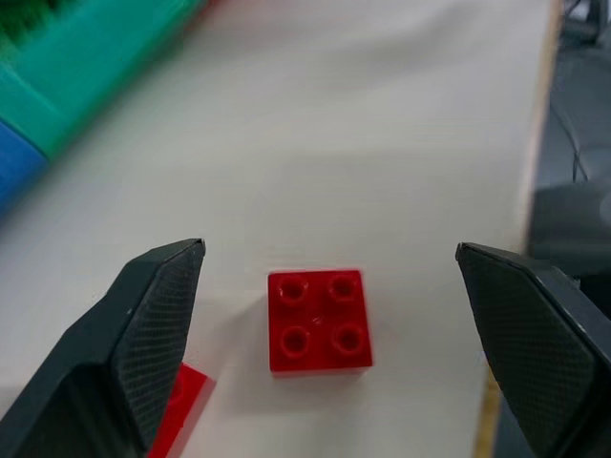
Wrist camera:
Query: I want to know how far point (539, 379) is from the camera. Roughly is fine. Say it as you would aloud.
Result: Seven centimetres.
Query: Are the camera and point (539, 104) separated by more than 10 centimetres? Answer yes or no.
Result: Yes.
Query: depth from camera for point (282, 277)
Roughly is fine. Say it as you would aloud.
Result: Twelve centimetres.
Query: Estimate depth: point (48, 109). Roughly is fine. Say it as you would aloud.
Result: Fifteen centimetres.
Query: how far is it point (539, 104) to point (220, 342)
Roughly is fine. Say it as you would aloud.
Result: Eighteen centimetres.
